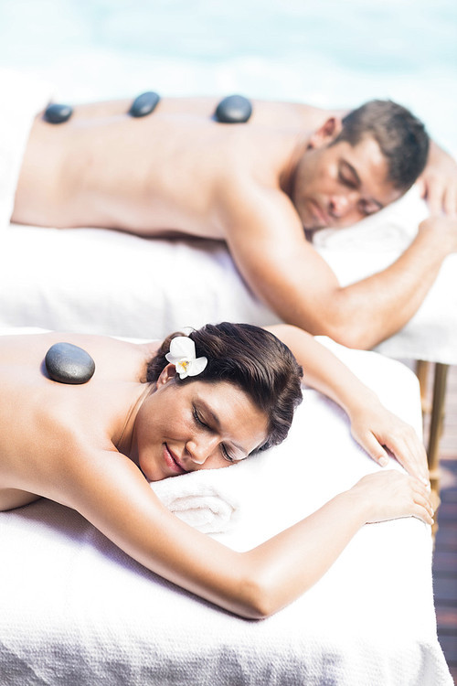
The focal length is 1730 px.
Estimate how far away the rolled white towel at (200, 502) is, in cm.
209.7
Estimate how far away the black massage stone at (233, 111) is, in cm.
279.9
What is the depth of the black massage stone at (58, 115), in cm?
283.0
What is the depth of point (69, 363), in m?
2.178
